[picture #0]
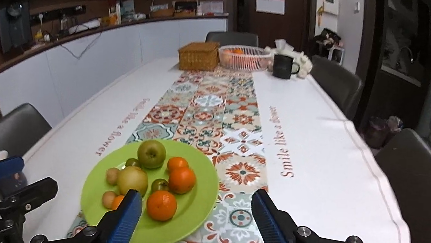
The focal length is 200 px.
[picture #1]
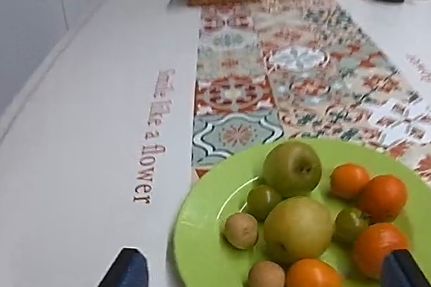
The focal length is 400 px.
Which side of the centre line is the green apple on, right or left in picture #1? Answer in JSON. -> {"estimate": "right"}
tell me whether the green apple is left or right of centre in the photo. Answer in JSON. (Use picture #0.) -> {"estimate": "left"}
